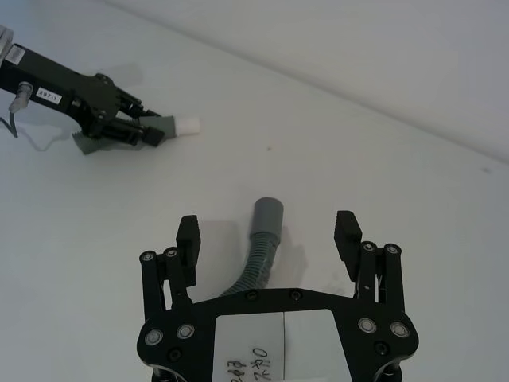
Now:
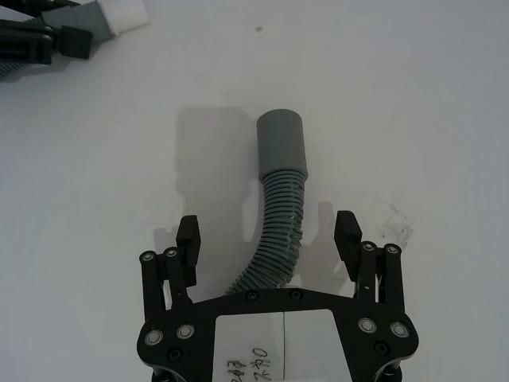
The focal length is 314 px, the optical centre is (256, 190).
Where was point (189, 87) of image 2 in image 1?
[217, 175]
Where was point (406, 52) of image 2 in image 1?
[364, 179]
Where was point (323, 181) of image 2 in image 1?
[294, 250]
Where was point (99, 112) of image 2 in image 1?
[155, 179]
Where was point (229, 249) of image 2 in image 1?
[221, 282]
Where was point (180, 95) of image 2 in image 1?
[210, 178]
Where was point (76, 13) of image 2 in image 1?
[159, 121]
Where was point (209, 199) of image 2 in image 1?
[215, 247]
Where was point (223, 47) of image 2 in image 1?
[244, 155]
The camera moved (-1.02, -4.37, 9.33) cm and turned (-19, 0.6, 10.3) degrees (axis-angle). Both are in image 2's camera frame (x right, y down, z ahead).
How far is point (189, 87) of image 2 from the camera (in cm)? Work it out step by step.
Match in image 1: (217, 175)
Lens distortion: small
Corrected for the turn = (217, 175) rotated by (19, -0.6, -10.3) degrees = (199, 74)
Disparity in y = 74 - 87 = -13 px
Pixels from centre = 74 - 190 = -116 px
Depth = (focal length * move down - pixels from centre * move ahead) / disparity = (314 * (-4.37) - (-116) * 9.33) / (-13) = (-1372.18 - (-1082.28)) / (-13) = -289.9 / (-13) = 22.3 cm
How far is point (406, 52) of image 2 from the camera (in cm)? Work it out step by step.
Match in image 1: (364, 179)
Lens distortion: small
Corrected for the turn = (364, 179) rotated by (19, -0.6, -10.3) degrees = (355, 49)
Disparity in x = 355 - 406 = -51 px
Pixels from centre = 355 - 256 = 99 px
Depth = (focal length * move right - pixels from centre * move ahead) / disparity = (314 * (-1.02) - 99 * 9.33) / (-51) = (-320.28 - 923.67) / (-51) = -1243.95 / (-51) = 24.4 cm
